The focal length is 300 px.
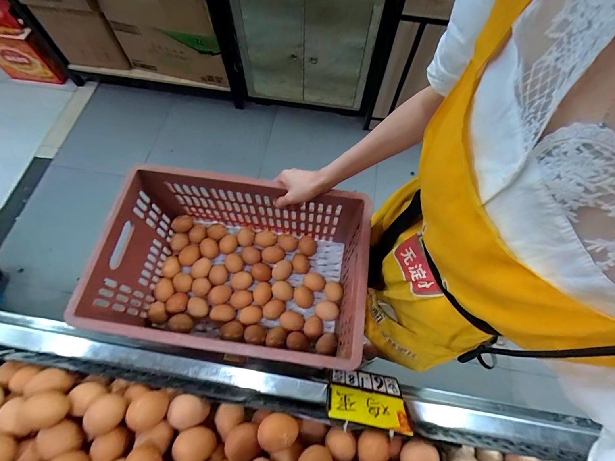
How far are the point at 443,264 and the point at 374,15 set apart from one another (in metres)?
1.139

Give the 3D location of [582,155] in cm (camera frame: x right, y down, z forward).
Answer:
(15.6, -4.2, 17.2)

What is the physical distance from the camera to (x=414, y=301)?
457 millimetres

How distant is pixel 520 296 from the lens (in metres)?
0.220

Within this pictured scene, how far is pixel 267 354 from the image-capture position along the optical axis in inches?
17.92

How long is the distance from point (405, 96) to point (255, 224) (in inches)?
40.08

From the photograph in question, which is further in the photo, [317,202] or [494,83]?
[317,202]

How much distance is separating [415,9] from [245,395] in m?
1.255

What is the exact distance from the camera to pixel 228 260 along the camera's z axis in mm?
716

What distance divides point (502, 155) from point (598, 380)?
0.549 feet

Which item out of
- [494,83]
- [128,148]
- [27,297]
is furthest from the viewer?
[128,148]

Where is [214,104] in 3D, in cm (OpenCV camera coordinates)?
(-52.7, -70.8, 170.7)

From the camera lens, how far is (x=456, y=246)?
28.0cm

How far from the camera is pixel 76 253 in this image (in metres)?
1.405

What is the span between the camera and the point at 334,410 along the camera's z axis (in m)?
0.418

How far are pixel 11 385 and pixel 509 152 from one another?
662 millimetres

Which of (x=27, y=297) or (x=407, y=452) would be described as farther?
(x=27, y=297)

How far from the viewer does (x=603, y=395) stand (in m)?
0.192

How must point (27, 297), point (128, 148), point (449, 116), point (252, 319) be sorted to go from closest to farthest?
point (449, 116)
point (252, 319)
point (27, 297)
point (128, 148)

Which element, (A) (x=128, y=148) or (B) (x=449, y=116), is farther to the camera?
(A) (x=128, y=148)

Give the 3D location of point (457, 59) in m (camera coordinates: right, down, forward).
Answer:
(0.151, -0.173, 0.306)

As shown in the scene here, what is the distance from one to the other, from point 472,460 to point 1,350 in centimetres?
72.7

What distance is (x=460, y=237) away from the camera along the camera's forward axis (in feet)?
0.871
